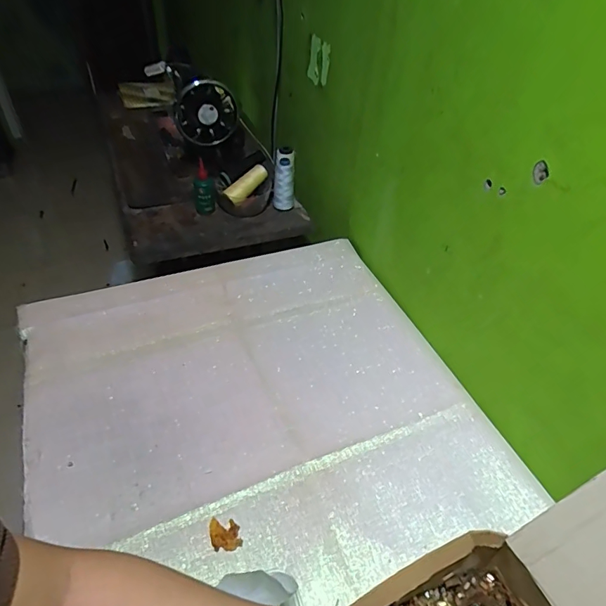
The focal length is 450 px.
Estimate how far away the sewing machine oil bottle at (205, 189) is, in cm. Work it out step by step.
Edges: (200, 157), (203, 215)
Real span ≈ 12.2 cm
Apparent span = √((203 - 200)² + (215 - 157)²) = 58 px
Distance from the camera = focal length × real span / apparent span = 450 × 12.2 / 58 = 94.7 cm
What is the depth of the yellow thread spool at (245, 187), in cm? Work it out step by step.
Edges: (229, 200), (267, 170)
Real span ≈ 10.5 cm
Apparent span = √((267 - 229)² + (200 - 170)²) = 48 px
Distance from the camera = focal length × real span / apparent span = 450 × 10.5 / 48 = 98.4 cm
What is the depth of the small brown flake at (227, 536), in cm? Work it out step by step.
Edges: (230, 519), (230, 551)
Real span ≈ 3.8 cm
Apparent span = 551 - 519 = 32 px
Distance from the camera = focal length × real span / apparent span = 450 × 3.8 / 32 = 53.4 cm
